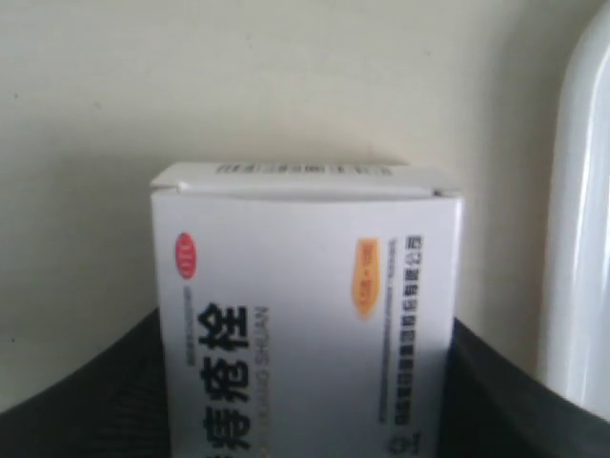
The image puts point [171, 432] at a depth of 0.099 m.
The depth of point [22, 175] is 0.115 m.
As the crow flies, point [13, 200] to point [111, 325] is 0.040 m.
The camera sees point [13, 200] at a depth of 0.117 m.
Point [536, 18] is at a depth of 0.104 m.
The distance separating point [171, 432] and point [536, 18] is roughly 0.118 m.
From the lens, point [111, 325] is about 0.126 m away.
From where the picture was taken, point [153, 351] is about 0.089 m away.
